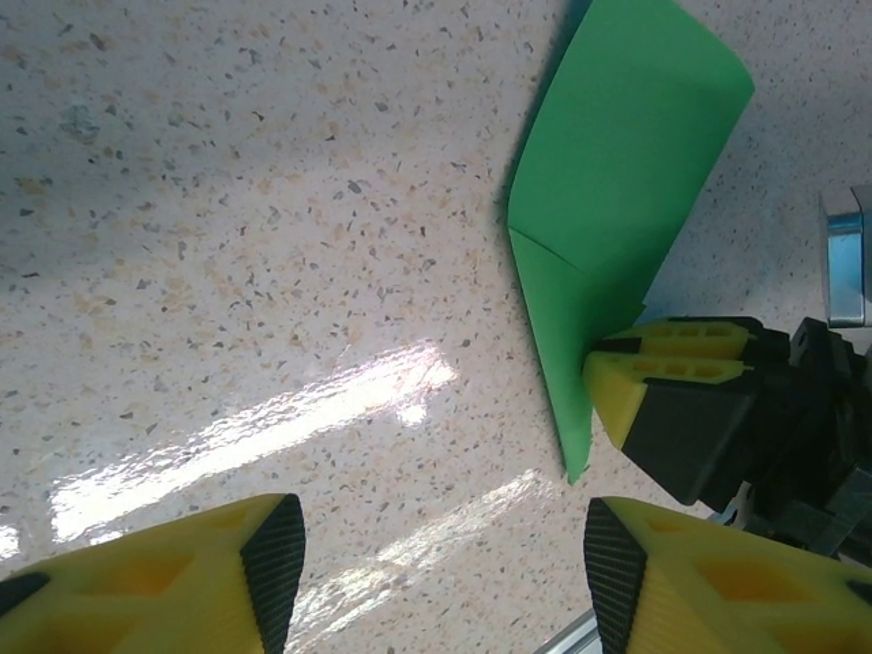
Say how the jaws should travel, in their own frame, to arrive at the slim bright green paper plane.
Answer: 8.6 cm to the right, 5.9 cm up, 17.8 cm forward.
